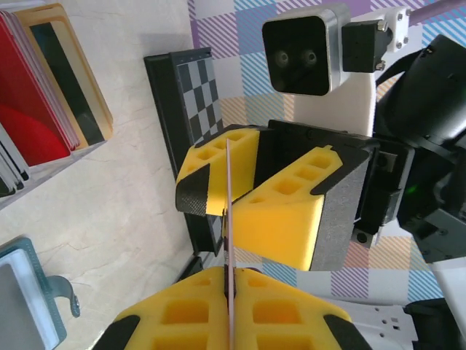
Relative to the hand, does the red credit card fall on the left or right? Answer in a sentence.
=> To bring the tool in line with the red credit card, nudge it left.
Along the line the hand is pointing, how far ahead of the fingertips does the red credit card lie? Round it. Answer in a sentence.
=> Along where the gripper points, the separation between its tips and the red credit card is 11 cm.
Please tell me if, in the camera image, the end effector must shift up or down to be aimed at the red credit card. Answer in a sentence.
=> Aiming the end effector at the red credit card requires, in the camera image, a move up.
